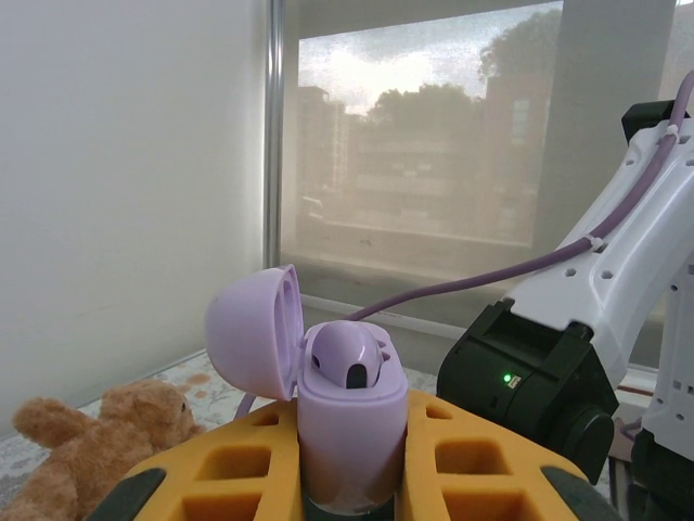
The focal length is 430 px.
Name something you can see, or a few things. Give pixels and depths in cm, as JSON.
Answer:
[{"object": "seated earbud", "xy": [347, 357], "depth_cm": 7.3}, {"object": "purple charging case", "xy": [349, 433], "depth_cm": 6.9}]

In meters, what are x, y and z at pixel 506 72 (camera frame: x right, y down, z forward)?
(0.301, -0.344, 0.774)

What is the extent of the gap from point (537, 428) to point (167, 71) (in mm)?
812

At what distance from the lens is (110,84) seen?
0.679 metres

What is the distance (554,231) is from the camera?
77.5 cm

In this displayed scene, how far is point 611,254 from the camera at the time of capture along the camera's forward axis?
23.8 cm

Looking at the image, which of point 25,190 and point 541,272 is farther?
point 25,190

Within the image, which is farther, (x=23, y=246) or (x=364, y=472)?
(x=23, y=246)

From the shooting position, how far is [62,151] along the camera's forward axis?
2.084 feet

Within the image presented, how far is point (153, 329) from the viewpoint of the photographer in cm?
82.0

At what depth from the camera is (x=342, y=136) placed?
0.956 m

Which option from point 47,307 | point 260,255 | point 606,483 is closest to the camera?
point 606,483

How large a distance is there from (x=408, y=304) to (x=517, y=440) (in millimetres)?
880

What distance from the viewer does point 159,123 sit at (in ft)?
2.510

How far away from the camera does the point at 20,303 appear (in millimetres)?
617

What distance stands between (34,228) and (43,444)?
12.94 inches

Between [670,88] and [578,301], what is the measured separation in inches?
25.74

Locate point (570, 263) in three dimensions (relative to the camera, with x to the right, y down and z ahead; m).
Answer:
(0.134, 0.001, 0.249)
